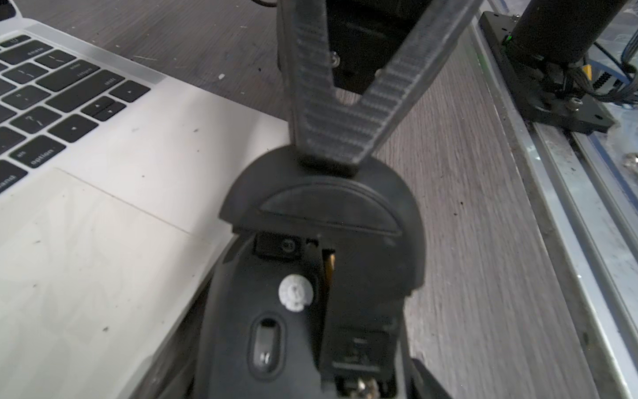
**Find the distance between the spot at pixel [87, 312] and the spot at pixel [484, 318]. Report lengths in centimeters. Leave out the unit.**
15.7

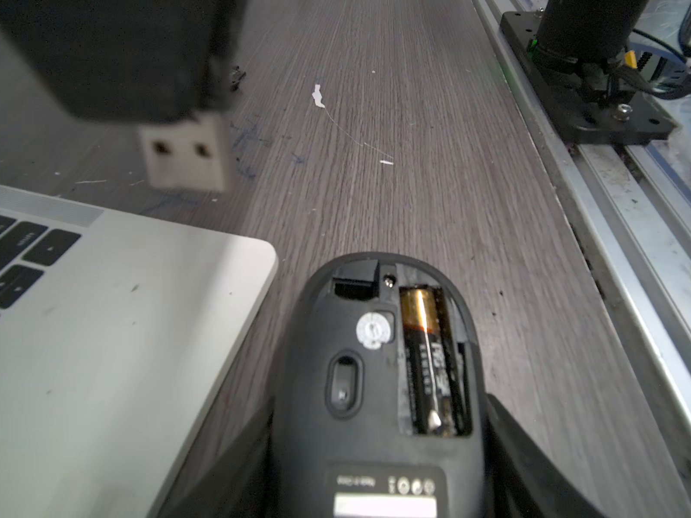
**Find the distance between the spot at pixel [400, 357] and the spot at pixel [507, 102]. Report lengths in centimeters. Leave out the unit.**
21.6

